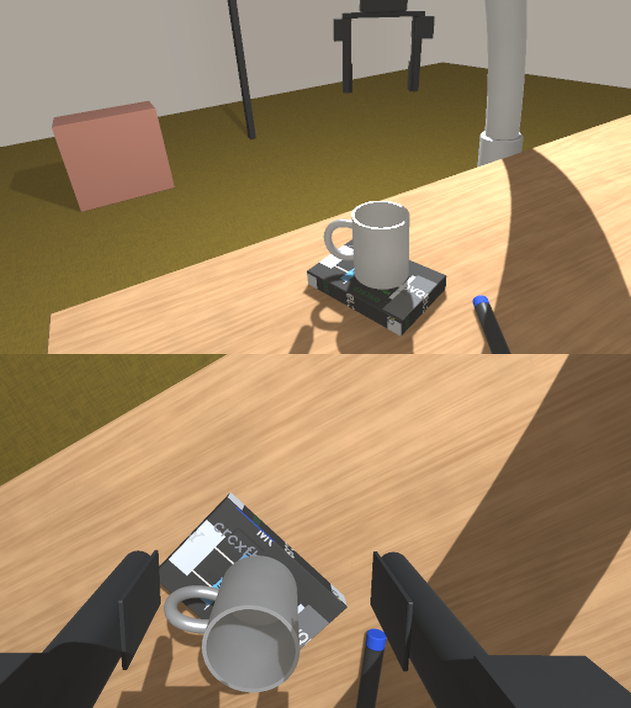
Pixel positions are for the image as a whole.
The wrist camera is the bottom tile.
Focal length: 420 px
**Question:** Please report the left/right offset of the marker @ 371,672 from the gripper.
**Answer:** right by 9.6cm

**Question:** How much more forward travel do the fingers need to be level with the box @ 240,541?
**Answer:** 20.5cm

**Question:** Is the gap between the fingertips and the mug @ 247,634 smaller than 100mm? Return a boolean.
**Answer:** false

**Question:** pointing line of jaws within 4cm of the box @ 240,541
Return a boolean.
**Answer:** false

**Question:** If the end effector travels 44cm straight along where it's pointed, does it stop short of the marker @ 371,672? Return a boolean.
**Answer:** false

